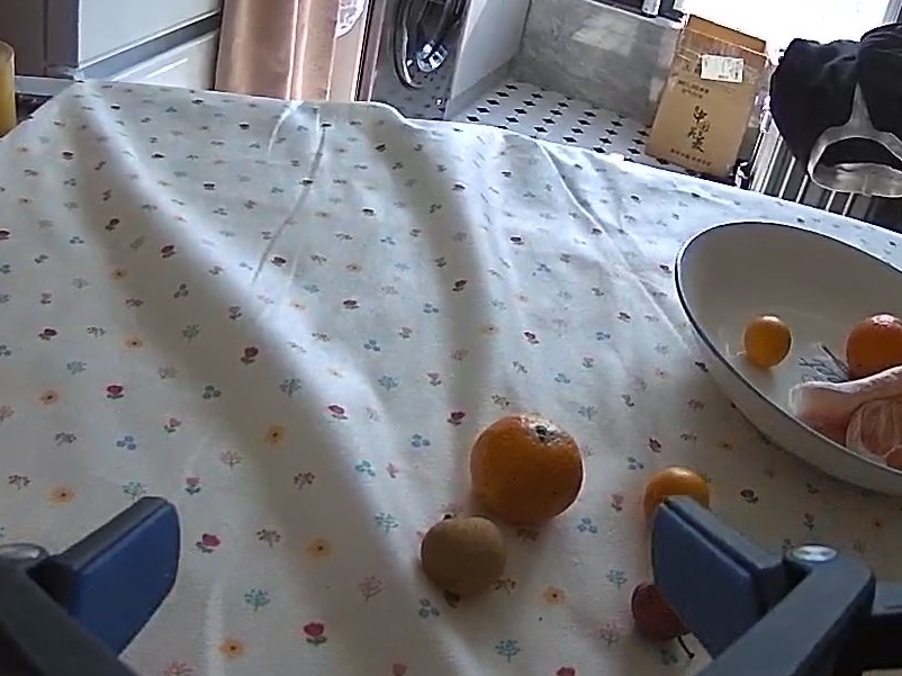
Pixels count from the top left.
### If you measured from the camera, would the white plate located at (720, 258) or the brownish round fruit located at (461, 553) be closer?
brownish round fruit

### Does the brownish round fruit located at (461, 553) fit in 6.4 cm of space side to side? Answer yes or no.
yes

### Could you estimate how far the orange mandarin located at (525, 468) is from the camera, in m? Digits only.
0.278

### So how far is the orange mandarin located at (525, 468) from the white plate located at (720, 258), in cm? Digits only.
20.3

